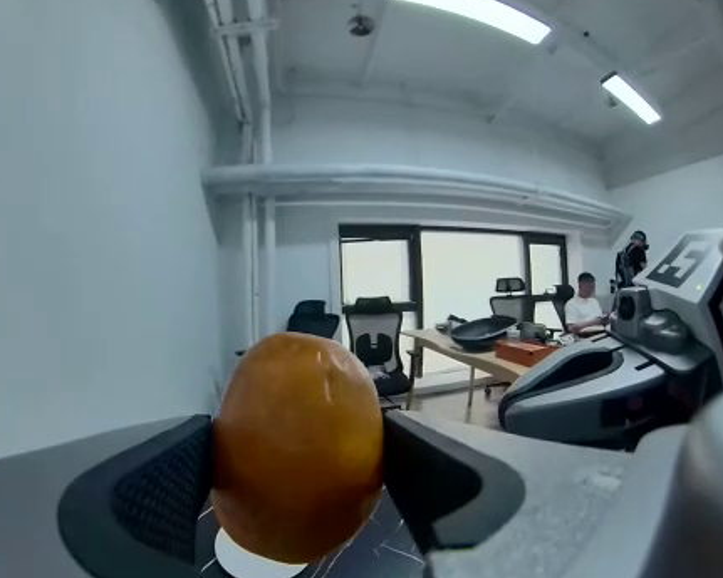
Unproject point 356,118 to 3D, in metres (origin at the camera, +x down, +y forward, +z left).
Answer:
(-1.756, 2.339, -0.017)

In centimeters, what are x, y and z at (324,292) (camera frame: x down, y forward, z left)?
(3.3, 235.1, 34.1)

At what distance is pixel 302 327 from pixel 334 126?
1.980 m

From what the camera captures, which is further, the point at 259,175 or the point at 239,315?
the point at 239,315

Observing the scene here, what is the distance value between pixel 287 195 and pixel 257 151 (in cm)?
50.8

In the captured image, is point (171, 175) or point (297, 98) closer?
point (171, 175)

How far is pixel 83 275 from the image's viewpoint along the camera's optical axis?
499 mm

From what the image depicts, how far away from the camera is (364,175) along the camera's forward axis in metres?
1.962

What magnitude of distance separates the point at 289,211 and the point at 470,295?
231.7cm

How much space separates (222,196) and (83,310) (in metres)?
1.872

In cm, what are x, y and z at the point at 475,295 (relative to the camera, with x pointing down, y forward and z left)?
(8.3, 312.4, -141.1)

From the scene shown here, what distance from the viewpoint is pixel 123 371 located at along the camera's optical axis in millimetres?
680

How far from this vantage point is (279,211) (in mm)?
2234

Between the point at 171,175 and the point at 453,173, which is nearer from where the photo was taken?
the point at 171,175

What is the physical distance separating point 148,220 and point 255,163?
1312 mm

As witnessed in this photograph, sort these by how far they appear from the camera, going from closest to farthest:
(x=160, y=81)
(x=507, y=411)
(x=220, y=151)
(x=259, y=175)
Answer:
(x=507, y=411), (x=160, y=81), (x=259, y=175), (x=220, y=151)

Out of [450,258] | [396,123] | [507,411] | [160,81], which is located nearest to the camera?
[507,411]

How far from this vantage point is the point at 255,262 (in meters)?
2.009

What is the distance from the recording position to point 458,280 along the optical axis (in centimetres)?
305.3

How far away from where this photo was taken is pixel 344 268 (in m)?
2.635

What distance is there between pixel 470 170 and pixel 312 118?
179.9 centimetres

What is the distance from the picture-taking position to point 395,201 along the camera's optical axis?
256.4 centimetres

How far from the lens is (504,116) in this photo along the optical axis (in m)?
2.871
